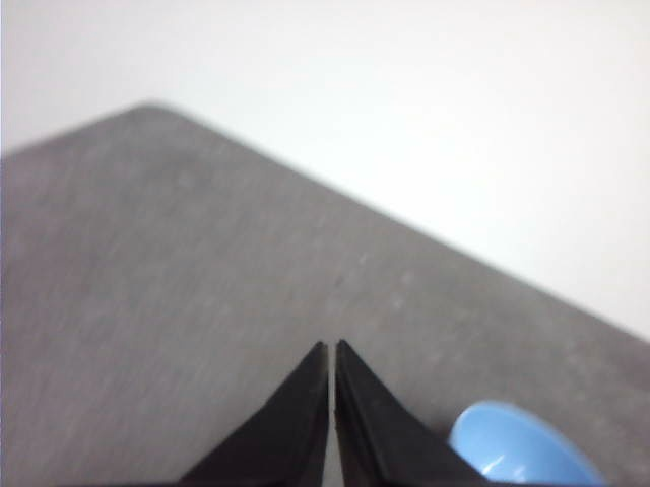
whats the distance gripper tips -> the blue bowl at (518, 448)
Answer:
About 30.1 cm.
